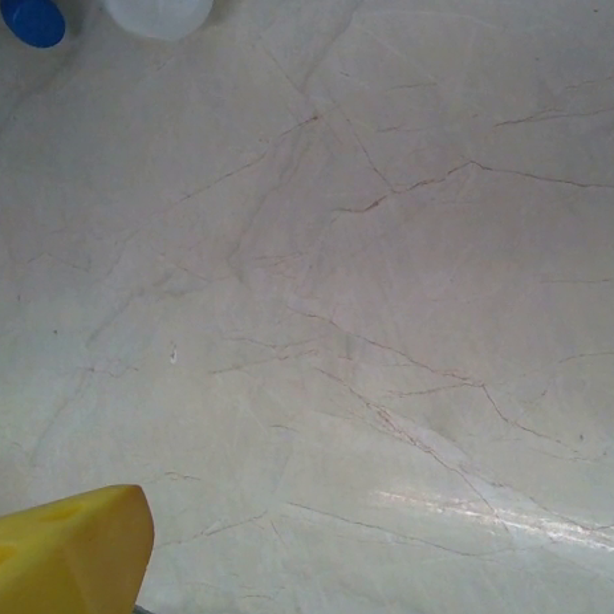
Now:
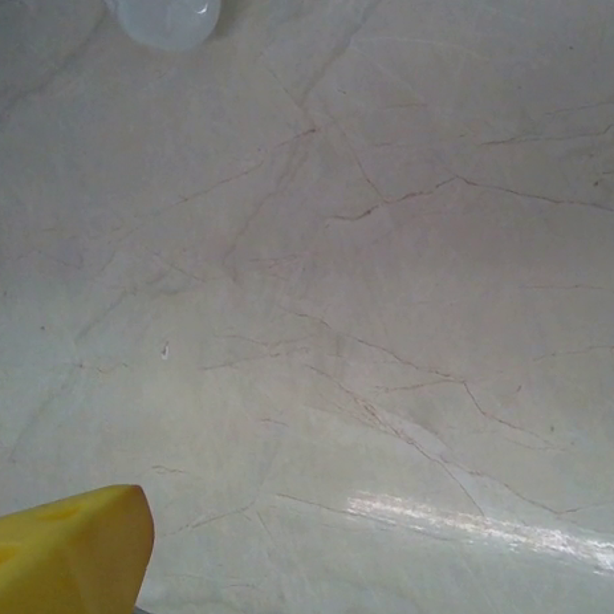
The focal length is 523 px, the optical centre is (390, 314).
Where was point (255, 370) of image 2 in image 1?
[264, 374]
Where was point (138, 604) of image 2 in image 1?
[156, 610]
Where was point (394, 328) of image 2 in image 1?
[407, 328]
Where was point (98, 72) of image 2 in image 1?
[98, 66]
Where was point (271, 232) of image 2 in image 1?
[275, 228]
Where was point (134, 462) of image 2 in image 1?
[147, 467]
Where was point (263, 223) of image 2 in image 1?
[267, 218]
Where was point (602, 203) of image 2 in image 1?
out of view
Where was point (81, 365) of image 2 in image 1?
[93, 369]
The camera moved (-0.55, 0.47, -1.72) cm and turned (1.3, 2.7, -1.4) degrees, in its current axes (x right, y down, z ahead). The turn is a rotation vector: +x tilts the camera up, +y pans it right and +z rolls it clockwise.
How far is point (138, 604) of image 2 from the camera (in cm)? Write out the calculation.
Same point in image 1: (156, 610)
Lens distortion: small
With the camera's turn undone = (156, 610) rotated by (-1.3, -2.7, 1.4) degrees = (115, 627)
Parallax in x = 115 − 138 = -23 px
Pixels from centre = 115 − 390 = -275 px
Depth = (focal length × move right − pixels from centre × move ahead) / parallax = (523 × (-0.55) − (-275) × (-1.72)) / (-23) = (-287.65 − 473) / (-23) = -760.65 / (-23) = 33.1 cm
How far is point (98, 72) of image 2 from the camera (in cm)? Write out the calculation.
Same point in image 1: (98, 66)
Lens distortion: small
With the camera's turn undone = (98, 66) rotated by (-1.3, -2.7, 1.4) degrees = (74, 66)
Parallax in x = 74 − 98 = -24 px
Pixels from centre = 74 − 390 = -316 px
Depth = (focal length × move right − pixels from centre × move ahead) / parallax = (523 × (-0.55) − (-316) × (-1.72)) / (-24) = (-287.65 − 543.52) / (-24) = -831.17 / (-24) = 34.6 cm
